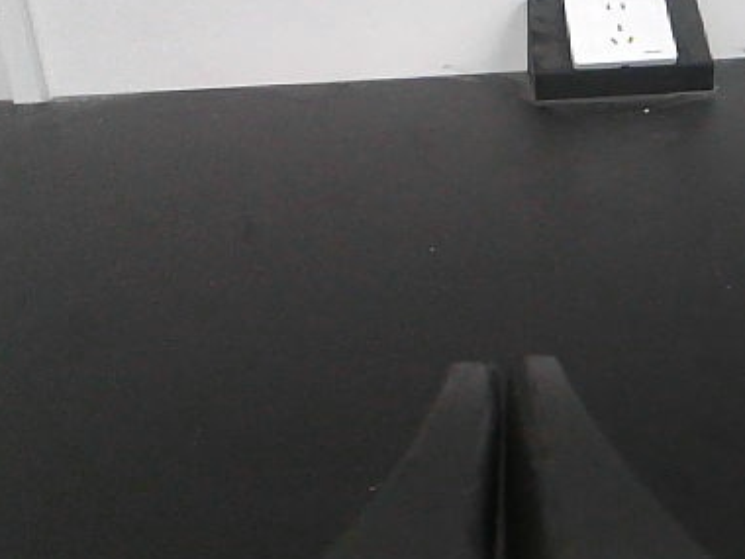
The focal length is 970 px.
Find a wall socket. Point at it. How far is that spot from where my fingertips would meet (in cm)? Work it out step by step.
Where the fingertips would meet: pixel (504, 425), depth: about 12.0 cm
Wall socket: pixel (616, 24), depth: about 80.7 cm
Forward = object depth - fingertip depth = 80.7 - 12.0 = 68.7 cm
Right of the fingertips: about 9.4 cm
Down from the fingertips: about -16.2 cm
Total distance = sqrt(forward^2 + right^2 + down^2) = sqrt(68.7^2 + 9.4^2 + (-16.2)^2) = 71.2 cm
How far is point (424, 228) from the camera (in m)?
0.562
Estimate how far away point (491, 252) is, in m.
0.530
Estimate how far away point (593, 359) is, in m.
0.429
